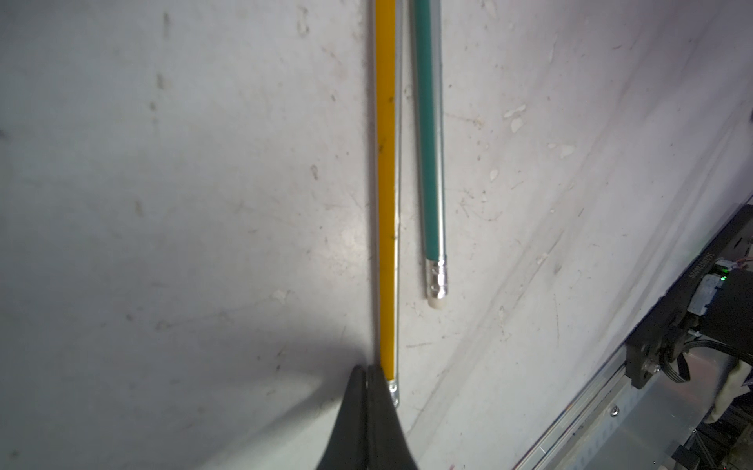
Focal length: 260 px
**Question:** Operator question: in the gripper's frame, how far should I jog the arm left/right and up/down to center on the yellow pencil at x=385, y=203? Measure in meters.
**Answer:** 0.004 m right, 0.059 m up

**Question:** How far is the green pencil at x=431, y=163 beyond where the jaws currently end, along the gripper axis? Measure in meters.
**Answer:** approximately 0.019 m

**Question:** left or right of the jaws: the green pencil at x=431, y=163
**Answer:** right

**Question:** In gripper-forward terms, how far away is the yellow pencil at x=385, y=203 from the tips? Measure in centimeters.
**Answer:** approximately 1.2 cm

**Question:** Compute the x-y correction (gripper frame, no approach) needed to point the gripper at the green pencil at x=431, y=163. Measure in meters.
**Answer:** 0.018 m right, 0.069 m up

